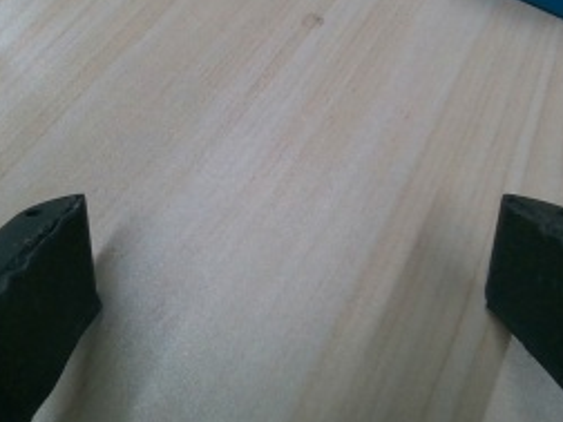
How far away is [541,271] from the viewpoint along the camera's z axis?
0.249 feet

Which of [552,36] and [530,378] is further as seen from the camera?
[552,36]

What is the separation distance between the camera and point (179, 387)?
0.090 metres

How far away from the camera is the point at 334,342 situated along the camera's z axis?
0.097m

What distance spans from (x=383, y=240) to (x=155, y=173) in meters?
0.054

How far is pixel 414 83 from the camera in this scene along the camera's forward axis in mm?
130

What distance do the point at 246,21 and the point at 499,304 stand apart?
0.317 ft

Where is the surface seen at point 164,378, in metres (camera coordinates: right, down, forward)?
(-0.022, 0.031, 0.091)

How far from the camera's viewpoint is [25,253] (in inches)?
2.62

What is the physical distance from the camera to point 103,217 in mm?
104

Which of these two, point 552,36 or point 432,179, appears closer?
point 432,179

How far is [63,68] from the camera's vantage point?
12.2cm

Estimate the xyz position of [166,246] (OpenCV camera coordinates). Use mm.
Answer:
(-25, 8, 103)

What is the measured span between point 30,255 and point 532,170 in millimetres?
111

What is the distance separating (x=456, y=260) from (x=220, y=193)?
0.054m

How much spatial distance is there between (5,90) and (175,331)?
0.254ft

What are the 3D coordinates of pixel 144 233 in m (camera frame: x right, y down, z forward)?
(-0.030, 0.005, 0.104)

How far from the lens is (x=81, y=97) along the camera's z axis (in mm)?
118

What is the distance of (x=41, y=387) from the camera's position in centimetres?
6.9

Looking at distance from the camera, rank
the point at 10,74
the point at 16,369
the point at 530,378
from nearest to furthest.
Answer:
the point at 16,369 → the point at 530,378 → the point at 10,74

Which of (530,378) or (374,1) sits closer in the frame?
(530,378)

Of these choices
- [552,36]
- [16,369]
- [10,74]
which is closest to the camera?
[16,369]

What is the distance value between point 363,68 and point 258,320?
0.074 meters
